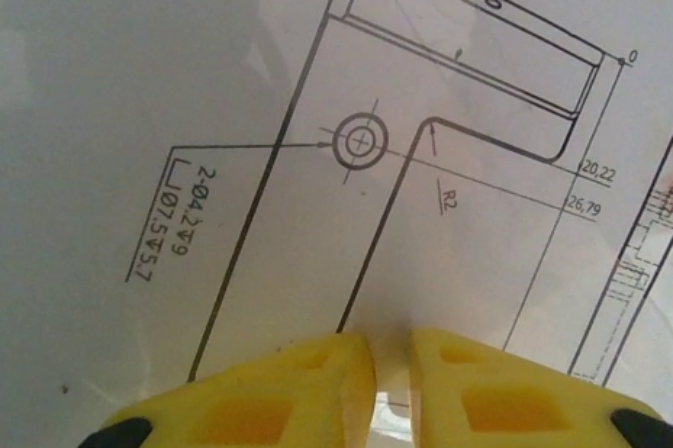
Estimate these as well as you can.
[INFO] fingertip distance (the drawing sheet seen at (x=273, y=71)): 5.0cm.
